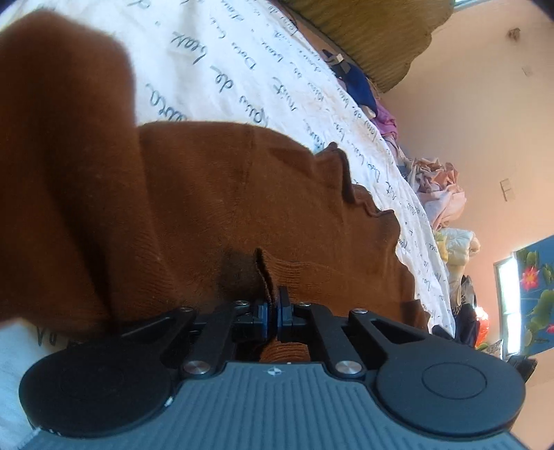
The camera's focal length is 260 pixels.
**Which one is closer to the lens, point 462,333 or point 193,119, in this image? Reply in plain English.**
The nearer one is point 193,119.

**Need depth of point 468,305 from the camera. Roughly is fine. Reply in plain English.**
Approximately 922 millimeters.

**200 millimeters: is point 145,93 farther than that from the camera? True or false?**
false

